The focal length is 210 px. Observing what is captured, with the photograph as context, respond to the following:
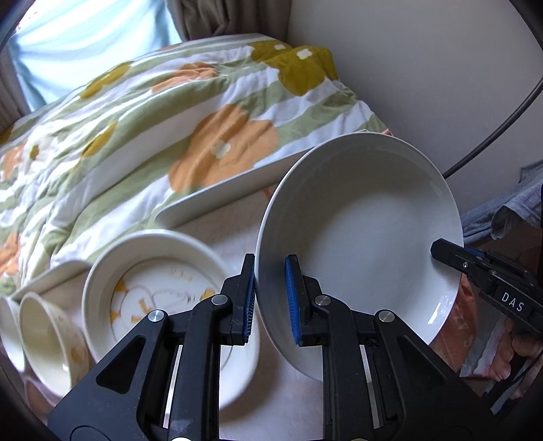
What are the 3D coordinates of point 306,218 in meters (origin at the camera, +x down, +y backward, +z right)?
(0.007, -0.137, 0.023)

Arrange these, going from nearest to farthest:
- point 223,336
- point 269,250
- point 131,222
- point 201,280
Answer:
point 223,336
point 269,250
point 201,280
point 131,222

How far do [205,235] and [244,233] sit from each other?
0.038 m

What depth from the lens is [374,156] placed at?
14.5 cm

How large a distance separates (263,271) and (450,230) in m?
0.173

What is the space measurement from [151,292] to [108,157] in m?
0.363

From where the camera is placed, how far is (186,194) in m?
0.401

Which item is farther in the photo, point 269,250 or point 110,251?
point 110,251

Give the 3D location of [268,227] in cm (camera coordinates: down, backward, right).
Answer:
(1.1, -11.8, -0.1)

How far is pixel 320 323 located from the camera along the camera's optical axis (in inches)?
2.74

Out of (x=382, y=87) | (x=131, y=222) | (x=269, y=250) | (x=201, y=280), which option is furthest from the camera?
(x=382, y=87)

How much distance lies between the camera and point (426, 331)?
119 millimetres

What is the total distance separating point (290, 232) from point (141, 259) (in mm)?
139

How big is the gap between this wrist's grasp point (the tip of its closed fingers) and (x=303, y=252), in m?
0.023

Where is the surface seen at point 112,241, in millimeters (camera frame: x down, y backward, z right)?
(69, -336, -326)

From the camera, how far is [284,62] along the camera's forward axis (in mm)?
543

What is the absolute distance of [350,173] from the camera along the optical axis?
0.145 meters

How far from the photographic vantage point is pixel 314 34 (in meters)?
0.723

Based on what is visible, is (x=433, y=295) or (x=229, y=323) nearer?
(x=229, y=323)

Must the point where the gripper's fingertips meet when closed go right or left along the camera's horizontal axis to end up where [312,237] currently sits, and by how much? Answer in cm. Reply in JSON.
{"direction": "right", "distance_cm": 2.8}

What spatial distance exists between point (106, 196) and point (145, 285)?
1.110 ft

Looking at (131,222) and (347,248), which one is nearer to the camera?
(347,248)

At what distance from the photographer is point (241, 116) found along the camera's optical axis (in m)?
0.489

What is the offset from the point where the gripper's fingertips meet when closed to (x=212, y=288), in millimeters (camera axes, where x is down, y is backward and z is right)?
(38, -45, -53)

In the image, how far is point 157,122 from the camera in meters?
0.394

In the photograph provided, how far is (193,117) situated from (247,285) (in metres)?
0.475

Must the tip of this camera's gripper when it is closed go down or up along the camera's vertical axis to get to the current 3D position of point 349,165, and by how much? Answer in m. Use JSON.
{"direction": "up", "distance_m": 0.066}
